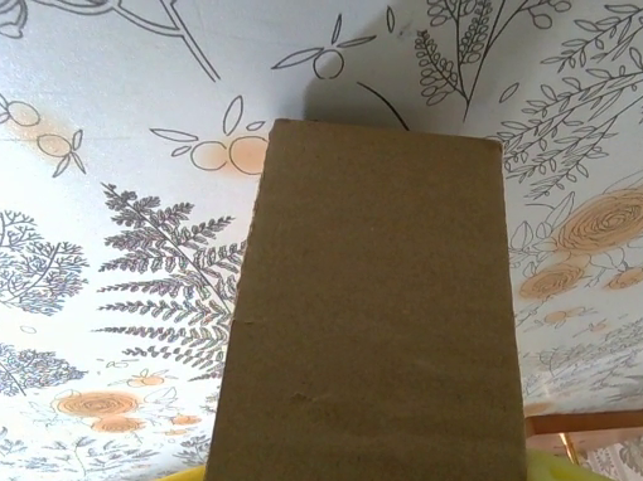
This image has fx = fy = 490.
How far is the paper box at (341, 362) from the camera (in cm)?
8.4
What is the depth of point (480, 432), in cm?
8.1
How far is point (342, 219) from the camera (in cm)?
9.4
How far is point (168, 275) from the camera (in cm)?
16.0
